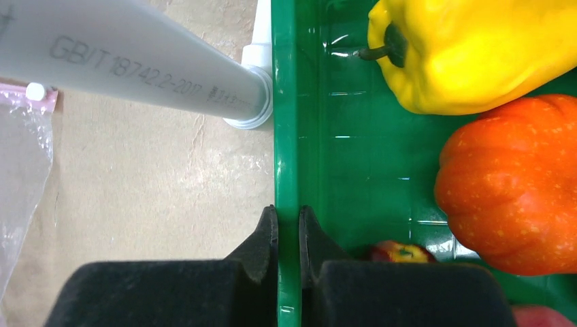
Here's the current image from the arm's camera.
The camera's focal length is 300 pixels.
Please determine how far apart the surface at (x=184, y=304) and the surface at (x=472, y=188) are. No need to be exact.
Around 13 cm
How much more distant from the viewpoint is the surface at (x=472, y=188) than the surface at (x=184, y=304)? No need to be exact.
Around 9 cm
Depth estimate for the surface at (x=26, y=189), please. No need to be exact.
Around 25 cm
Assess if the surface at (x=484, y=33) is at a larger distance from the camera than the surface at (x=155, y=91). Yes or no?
Yes
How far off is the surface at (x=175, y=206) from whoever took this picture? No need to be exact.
Around 22 cm
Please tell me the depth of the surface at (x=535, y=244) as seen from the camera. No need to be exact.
Around 11 cm
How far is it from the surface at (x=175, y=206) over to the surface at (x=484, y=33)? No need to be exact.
Around 21 cm
